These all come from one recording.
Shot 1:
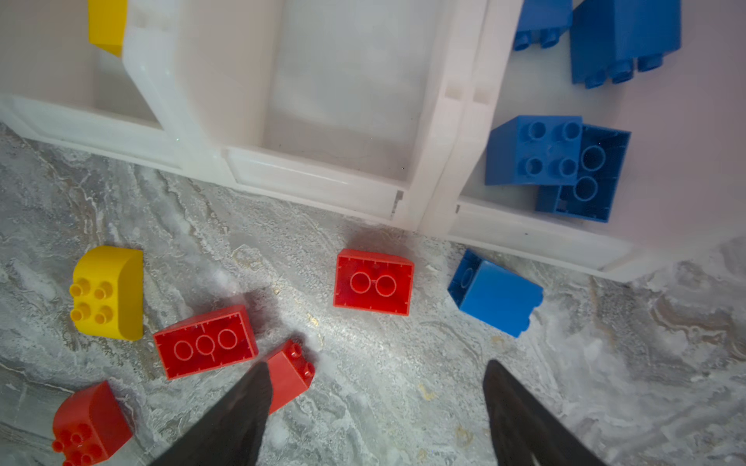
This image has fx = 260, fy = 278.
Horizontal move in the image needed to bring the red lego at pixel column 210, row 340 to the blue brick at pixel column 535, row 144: right.
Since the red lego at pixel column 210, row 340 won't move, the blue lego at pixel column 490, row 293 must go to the left in the image to meet it.
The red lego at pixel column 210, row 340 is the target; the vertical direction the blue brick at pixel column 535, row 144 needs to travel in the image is down.
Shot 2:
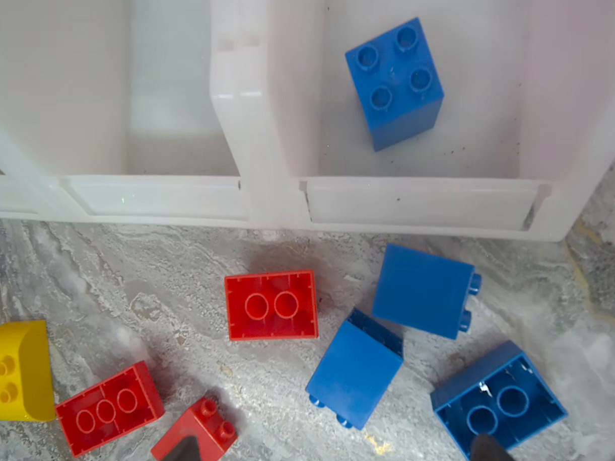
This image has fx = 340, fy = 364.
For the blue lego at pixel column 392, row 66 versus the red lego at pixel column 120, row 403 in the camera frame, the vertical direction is up.
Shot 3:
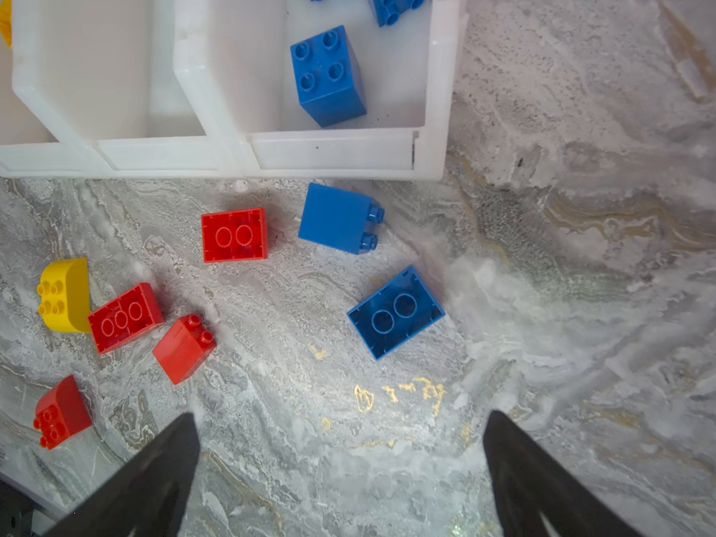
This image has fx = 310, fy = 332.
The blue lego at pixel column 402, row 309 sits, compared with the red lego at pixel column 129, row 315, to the right in the photo.
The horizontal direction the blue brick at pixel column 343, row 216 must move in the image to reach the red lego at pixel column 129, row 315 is left.
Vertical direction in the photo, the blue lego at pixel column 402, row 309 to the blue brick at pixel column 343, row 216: up.
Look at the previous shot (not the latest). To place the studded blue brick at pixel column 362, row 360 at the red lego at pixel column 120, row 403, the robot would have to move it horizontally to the left in the image.
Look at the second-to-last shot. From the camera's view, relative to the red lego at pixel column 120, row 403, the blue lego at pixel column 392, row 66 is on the right.
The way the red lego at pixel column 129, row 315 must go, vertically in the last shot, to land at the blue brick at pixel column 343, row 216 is up.
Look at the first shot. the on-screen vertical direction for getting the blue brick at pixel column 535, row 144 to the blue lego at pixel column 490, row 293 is down
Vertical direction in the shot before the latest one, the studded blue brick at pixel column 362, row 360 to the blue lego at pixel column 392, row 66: up.
